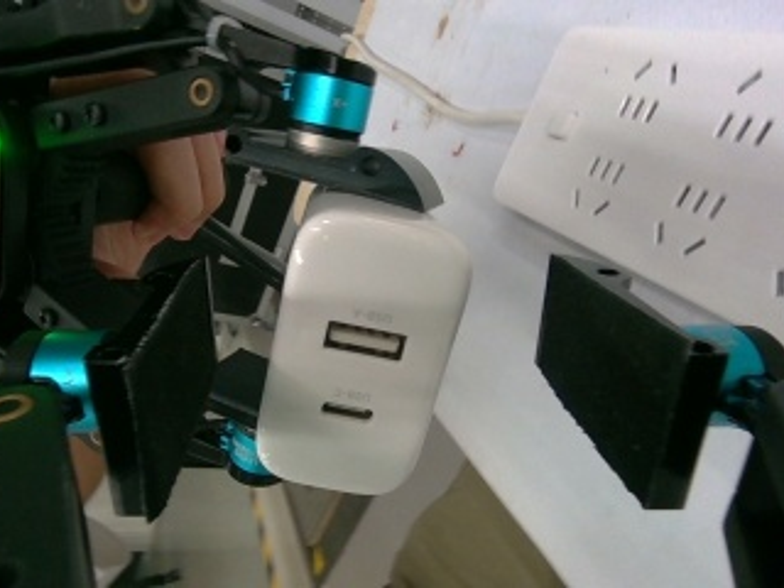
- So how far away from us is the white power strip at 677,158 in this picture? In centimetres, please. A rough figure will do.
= 19
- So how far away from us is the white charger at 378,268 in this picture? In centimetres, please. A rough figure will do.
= 11
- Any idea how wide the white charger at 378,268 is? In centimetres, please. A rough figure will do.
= 4
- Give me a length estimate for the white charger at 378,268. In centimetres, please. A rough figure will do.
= 6
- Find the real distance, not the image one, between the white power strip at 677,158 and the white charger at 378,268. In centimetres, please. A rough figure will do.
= 15
